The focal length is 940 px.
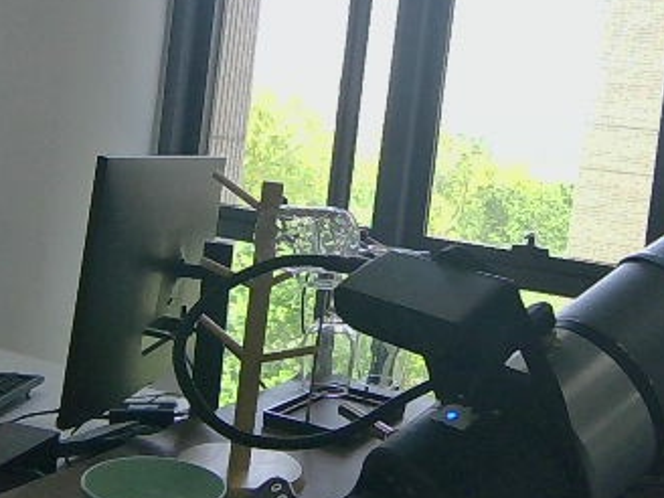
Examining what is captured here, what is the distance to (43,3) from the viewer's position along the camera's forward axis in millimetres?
2507

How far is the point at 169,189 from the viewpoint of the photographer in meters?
1.27

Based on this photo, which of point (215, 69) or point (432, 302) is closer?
point (432, 302)

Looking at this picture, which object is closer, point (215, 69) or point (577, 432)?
point (577, 432)

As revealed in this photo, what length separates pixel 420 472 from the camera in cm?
36.7

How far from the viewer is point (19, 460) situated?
1182 mm

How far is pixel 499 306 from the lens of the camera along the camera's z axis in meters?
0.34

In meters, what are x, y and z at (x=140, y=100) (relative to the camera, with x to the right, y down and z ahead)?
(-0.607, -0.473, 2.986)

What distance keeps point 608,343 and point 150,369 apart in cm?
97.9

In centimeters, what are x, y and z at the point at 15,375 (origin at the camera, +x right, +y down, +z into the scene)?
(-53.6, 21.2, 164.3)

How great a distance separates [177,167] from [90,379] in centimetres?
31.9

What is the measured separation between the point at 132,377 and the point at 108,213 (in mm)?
261

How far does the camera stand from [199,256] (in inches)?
56.28

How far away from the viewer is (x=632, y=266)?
1.471ft

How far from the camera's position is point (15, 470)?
1.17 m

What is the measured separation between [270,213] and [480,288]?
708 millimetres

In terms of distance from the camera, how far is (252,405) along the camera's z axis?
42.74 inches

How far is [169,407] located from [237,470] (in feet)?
1.53

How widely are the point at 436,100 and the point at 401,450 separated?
251.3 cm

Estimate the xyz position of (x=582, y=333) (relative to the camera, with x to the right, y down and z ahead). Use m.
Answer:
(0.109, 0.036, 0.410)
